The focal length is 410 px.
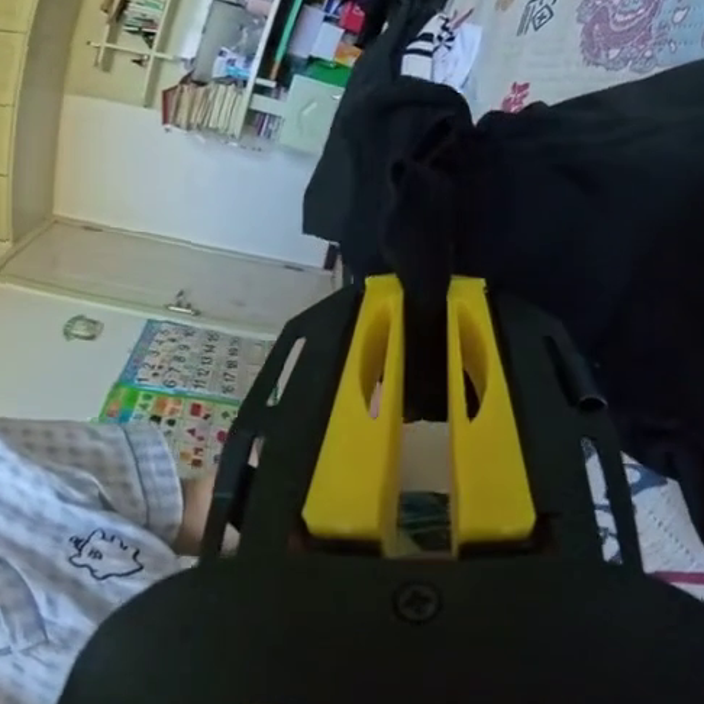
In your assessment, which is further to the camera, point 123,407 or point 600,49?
point 123,407

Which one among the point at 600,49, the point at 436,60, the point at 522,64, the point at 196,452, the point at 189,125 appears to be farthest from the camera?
the point at 189,125

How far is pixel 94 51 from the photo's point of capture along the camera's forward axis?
193.1 centimetres

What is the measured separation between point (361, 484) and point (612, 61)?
1.084ft

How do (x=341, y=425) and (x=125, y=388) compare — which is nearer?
(x=341, y=425)

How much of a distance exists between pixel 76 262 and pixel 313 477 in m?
2.877

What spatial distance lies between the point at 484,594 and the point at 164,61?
116.46 inches

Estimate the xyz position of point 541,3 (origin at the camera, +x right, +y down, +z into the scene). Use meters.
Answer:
(0.183, -0.357, 0.290)

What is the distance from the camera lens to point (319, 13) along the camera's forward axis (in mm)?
1820

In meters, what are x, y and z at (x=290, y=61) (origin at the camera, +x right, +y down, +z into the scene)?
(-0.408, -1.580, 1.915)

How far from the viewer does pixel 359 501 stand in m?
0.068

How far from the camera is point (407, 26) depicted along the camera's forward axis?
0.430 metres

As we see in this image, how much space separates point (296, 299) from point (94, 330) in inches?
50.63

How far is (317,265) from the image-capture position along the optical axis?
3.131 meters

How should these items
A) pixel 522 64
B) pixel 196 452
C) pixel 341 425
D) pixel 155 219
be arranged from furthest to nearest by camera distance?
1. pixel 155 219
2. pixel 196 452
3. pixel 522 64
4. pixel 341 425

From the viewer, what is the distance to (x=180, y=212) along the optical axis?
2.664m

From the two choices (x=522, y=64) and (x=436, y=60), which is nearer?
(x=522, y=64)

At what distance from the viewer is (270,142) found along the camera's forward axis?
223.2 cm

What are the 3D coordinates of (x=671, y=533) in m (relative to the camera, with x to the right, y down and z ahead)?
(0.155, 0.101, 0.158)

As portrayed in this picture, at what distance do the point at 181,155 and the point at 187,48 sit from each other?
695 millimetres

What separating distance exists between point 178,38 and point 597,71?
2746mm

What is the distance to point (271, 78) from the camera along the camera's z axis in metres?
1.868

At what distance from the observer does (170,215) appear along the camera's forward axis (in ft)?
8.771
